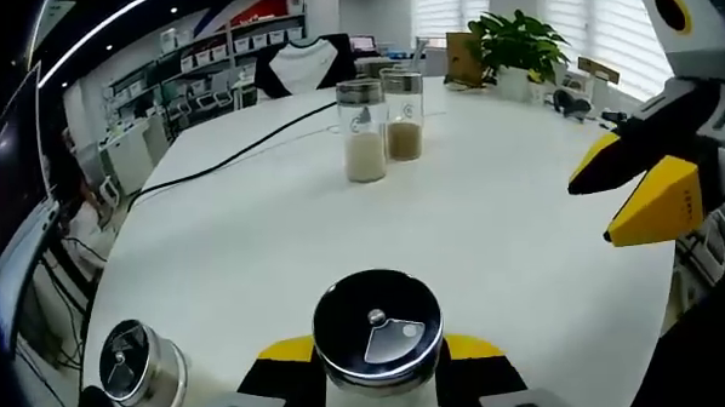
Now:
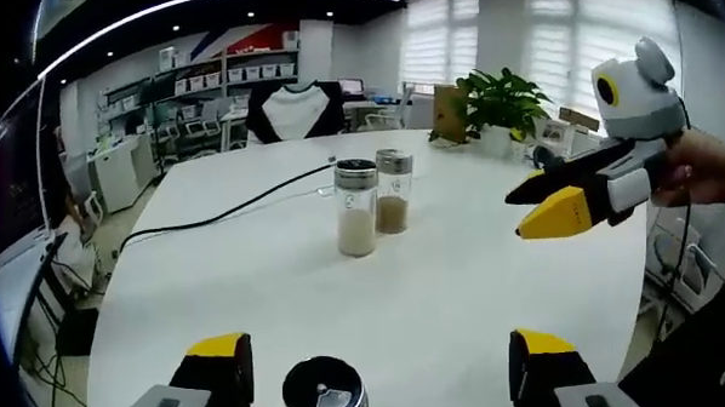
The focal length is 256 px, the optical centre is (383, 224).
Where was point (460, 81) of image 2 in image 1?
[471, 25]
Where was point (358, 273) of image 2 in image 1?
[368, 197]
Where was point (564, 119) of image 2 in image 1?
[583, 69]
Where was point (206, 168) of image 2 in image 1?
[213, 126]
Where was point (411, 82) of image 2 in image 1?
[424, 37]
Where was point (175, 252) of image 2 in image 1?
[178, 202]
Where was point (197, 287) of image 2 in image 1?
[196, 229]
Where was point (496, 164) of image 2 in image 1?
[516, 106]
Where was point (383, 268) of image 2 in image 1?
[396, 192]
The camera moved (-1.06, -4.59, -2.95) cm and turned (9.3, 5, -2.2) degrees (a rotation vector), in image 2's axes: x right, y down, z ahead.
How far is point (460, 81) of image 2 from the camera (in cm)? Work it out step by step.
In image 1: (471, 25)
Lens distortion: too large to triangulate
Depth by eye ≈ 89.2 cm
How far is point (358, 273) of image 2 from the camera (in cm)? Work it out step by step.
In image 1: (368, 197)
Lens distortion: small
With the camera's turn undone = (368, 197) rotated by (-9.3, -5, 2.2) degrees = (346, 238)
Disparity in y = 238 - 273 = -35 px
Pixels from centre = 238 - 224 = 14 px
Depth = (focal length · move down - pixels from centre · move ahead) / disparity = (256 · (-4.59) - 14 · (-2.95)) / (-35) = (-1175.04 - (-41.3)) / (-35) = -1133.74 / (-35) = 32.4 cm
